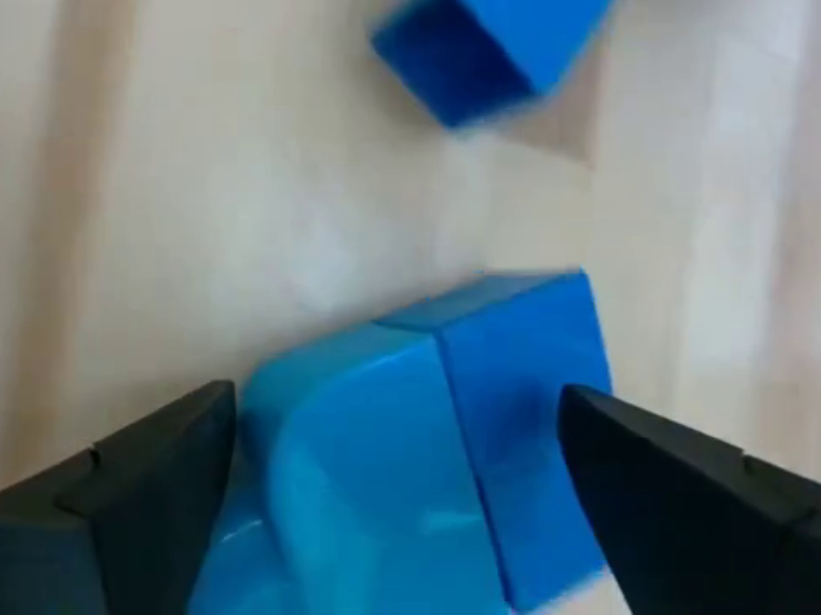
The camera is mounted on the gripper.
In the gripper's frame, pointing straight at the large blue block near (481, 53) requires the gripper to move up.
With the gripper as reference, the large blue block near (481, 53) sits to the right.
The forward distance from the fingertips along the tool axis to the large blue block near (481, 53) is 2.2 cm.
